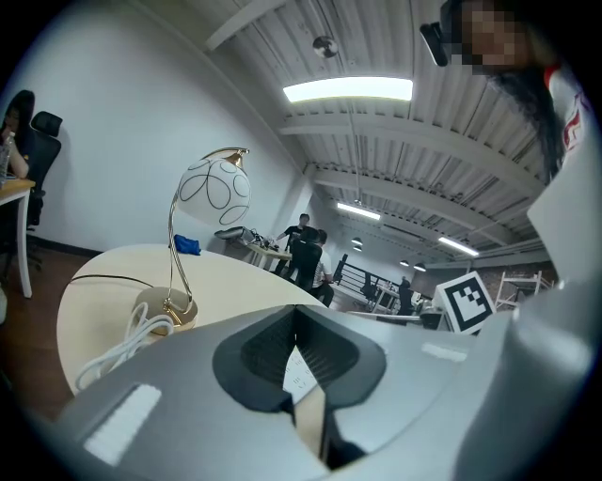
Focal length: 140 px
camera-to-surface at (401, 220) distance:
3.88 metres
camera-to-surface at (203, 271) distance:
0.55 metres
camera-to-surface at (334, 131) distance:
1.74 metres
camera-to-surface at (407, 313) distance:
2.12 metres
camera-to-surface at (238, 153) distance:
0.23 metres
camera-to-surface at (366, 152) distance:
2.23 metres
camera range to the surface at (225, 318):
0.34 metres
